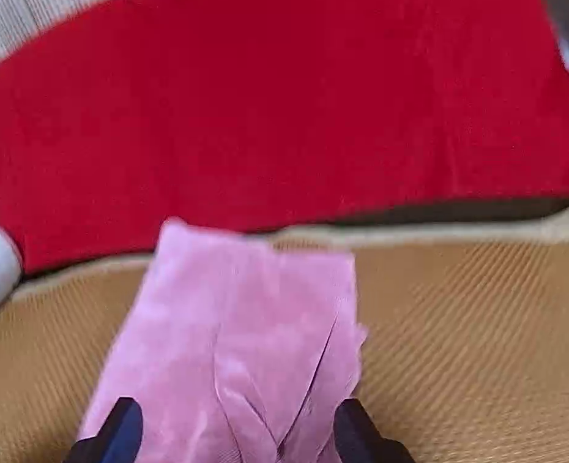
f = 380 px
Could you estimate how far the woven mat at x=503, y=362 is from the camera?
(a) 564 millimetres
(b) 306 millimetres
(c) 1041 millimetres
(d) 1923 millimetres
(b)
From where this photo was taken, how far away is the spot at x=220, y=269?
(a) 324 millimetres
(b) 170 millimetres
(a)
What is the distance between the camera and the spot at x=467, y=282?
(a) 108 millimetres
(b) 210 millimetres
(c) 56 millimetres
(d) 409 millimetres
(d)
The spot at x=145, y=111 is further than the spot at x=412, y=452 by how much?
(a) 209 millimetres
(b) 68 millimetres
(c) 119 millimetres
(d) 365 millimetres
(d)
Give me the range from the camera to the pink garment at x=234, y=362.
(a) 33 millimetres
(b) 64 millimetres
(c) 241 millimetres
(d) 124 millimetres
(c)
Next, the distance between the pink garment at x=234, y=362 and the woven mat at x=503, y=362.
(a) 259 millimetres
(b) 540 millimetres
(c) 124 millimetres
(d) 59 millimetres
(a)
